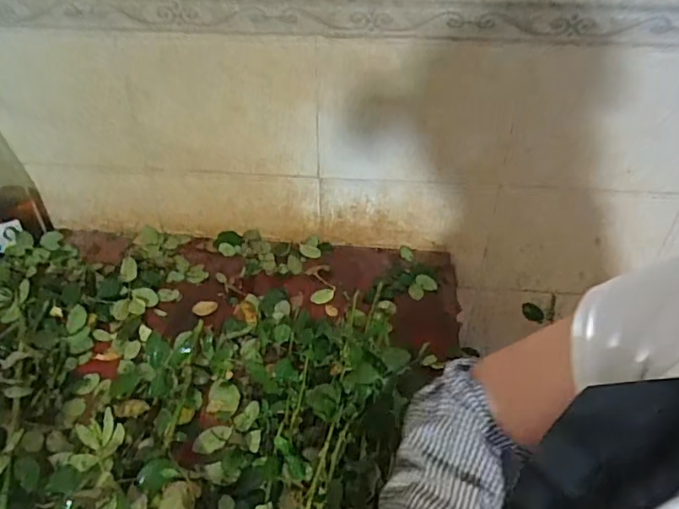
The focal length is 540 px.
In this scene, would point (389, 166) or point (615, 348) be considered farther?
point (389, 166)

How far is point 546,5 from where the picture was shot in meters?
0.851

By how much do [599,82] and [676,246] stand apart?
0.397m

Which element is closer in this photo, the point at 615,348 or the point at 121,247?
the point at 615,348

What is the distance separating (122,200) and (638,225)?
1.030 m

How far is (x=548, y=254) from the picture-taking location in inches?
43.97

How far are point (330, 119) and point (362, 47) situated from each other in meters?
0.145

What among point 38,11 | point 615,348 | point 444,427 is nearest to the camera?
point 615,348

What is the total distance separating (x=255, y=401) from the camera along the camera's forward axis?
767mm

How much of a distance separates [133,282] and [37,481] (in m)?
0.410

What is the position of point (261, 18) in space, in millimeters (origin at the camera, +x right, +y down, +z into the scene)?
(-124, -372, 865)

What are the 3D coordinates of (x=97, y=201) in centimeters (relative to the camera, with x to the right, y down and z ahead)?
(-49.6, -10.8, 110.5)

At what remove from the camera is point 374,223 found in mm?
1101

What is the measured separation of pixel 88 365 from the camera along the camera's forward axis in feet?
2.809

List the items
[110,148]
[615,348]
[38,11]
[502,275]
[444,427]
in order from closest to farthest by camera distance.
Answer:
[615,348] → [444,427] → [38,11] → [110,148] → [502,275]

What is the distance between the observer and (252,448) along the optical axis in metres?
0.729

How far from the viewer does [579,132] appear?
94.8 cm

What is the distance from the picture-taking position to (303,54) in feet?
3.001

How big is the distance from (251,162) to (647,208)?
76.0cm

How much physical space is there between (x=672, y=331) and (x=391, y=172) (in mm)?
822

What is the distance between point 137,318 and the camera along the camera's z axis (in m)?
0.929

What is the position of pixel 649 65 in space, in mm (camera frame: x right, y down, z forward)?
(493, -301, 868)

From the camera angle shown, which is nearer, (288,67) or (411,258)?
(288,67)
